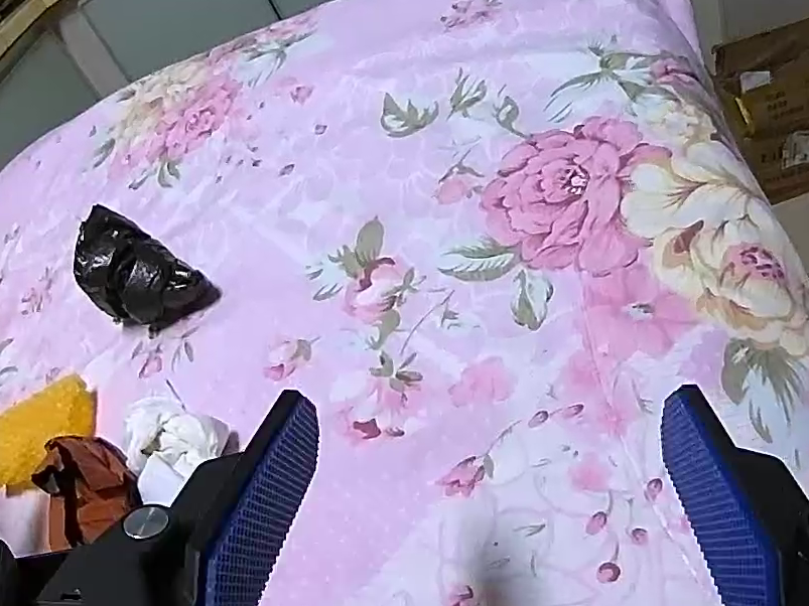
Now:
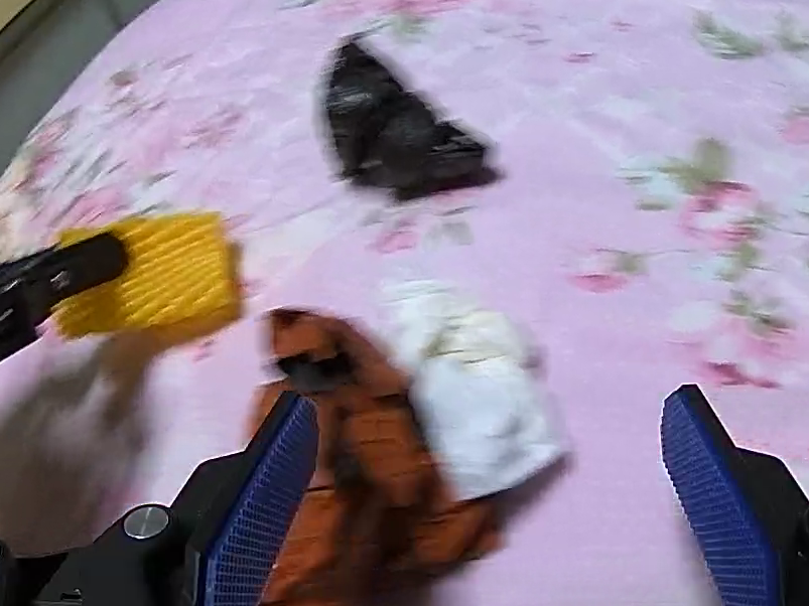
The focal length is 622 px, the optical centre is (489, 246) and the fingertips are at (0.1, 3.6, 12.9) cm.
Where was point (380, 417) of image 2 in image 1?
[101, 504]
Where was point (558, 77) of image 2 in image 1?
[268, 193]
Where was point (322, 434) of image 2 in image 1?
[65, 520]
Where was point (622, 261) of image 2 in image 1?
[299, 348]
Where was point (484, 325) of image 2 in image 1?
[180, 426]
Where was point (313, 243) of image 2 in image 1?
[104, 378]
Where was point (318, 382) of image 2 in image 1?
[59, 485]
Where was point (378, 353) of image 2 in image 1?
[100, 459]
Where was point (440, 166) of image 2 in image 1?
[172, 299]
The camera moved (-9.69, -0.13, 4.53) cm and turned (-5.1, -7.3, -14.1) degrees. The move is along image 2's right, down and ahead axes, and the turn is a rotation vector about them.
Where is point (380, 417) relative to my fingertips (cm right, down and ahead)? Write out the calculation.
Match in image 1: (101, 504)
Lens distortion: too large to triangulate
Depth: about 14.2 cm
Right of the camera: about -2.6 cm
Down from the camera: about 4.1 cm
Offset = (right, down, depth) - fingertips = (-2.6, 4.1, 14.2) - (0.1, 3.6, 12.9) = (-2.7, 0.5, 1.3) cm
Would closing now pinch that exact spot? maybe
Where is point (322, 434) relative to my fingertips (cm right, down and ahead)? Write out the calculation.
Match in image 1: (65, 520)
Lens distortion: too large to triangulate
Depth: about 13.3 cm
Right of the camera: about -3.8 cm
Down from the camera: about 4.3 cm
Offset = (right, down, depth) - fingertips = (-3.8, 4.3, 13.3) - (0.1, 3.6, 12.9) = (-3.9, 0.7, 0.4) cm
Would closing now pinch that exact spot? maybe
